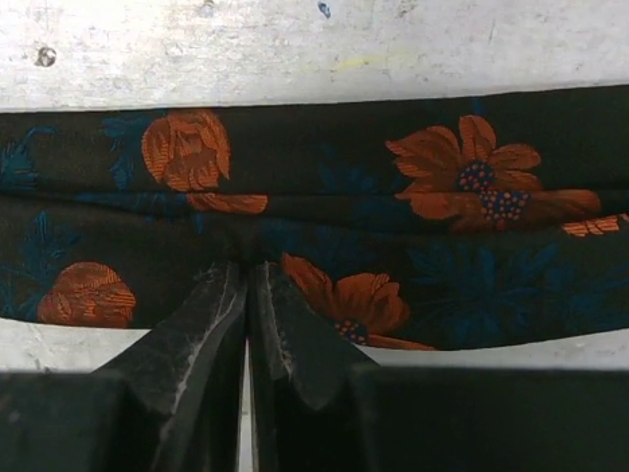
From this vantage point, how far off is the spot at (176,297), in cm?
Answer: about 15.1 centimetres
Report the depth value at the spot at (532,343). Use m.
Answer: about 0.166 metres
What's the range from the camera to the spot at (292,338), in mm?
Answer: about 93 millimetres
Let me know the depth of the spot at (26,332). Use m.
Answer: about 0.156 metres
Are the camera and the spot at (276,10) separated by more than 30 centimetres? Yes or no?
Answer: no
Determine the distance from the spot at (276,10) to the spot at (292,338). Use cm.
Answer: about 8.7 centimetres
